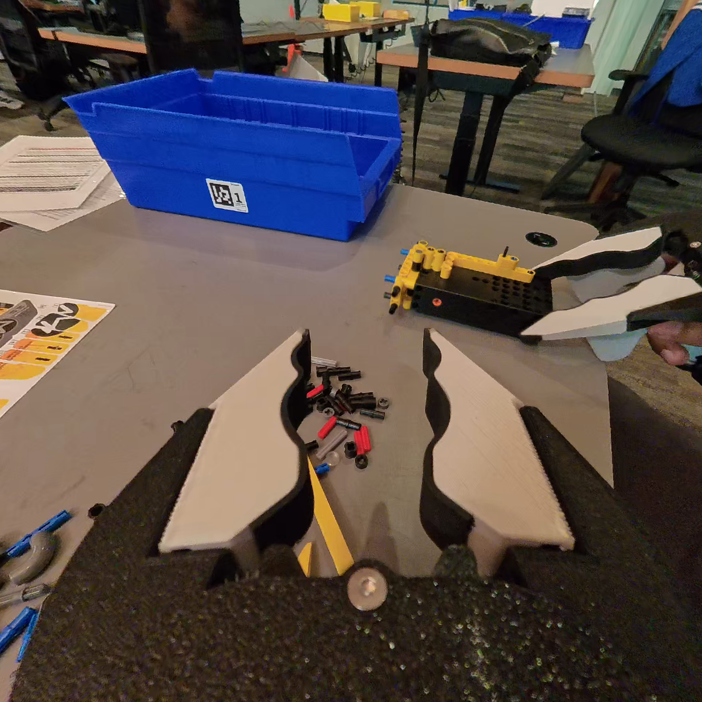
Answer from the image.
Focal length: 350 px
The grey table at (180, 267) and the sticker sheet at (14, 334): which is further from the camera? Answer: The grey table.
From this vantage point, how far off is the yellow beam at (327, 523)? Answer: 16.9 cm.
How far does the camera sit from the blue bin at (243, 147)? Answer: 33.2 cm.
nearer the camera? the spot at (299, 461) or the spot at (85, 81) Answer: The spot at (299, 461).
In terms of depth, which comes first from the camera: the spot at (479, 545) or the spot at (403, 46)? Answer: The spot at (479, 545).
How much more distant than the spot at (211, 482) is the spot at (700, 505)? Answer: 19.2 cm.
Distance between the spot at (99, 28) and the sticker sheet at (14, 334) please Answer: 241.0 cm.
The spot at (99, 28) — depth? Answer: 184.8 cm.
